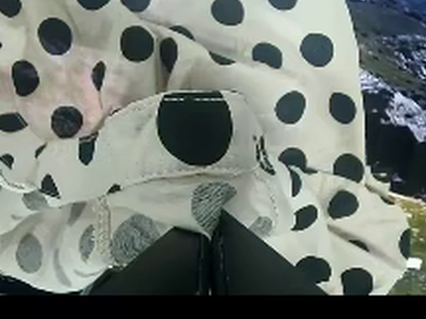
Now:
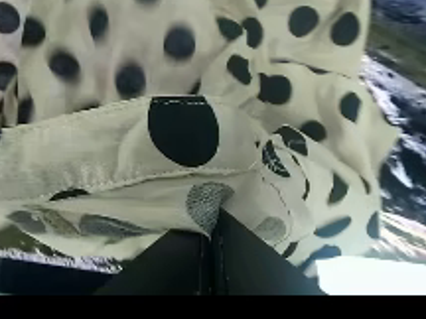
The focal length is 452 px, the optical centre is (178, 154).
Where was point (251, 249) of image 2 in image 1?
on the gripper
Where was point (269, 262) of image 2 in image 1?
on the gripper
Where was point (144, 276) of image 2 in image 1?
on the gripper
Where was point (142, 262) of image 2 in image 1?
on the gripper
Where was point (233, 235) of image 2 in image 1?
on the gripper
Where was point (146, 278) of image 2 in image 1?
on the gripper
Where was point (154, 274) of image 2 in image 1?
on the gripper
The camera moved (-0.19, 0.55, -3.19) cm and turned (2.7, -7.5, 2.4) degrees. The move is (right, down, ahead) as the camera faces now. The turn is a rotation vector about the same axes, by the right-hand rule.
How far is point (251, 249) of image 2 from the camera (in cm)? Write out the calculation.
Match in image 1: it moves with the camera, so can't triangulate
Depth by eye ≈ 12.8 cm
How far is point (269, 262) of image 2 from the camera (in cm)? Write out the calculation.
Match in image 1: it moves with the camera, so can't triangulate
Depth by eye ≈ 11.7 cm
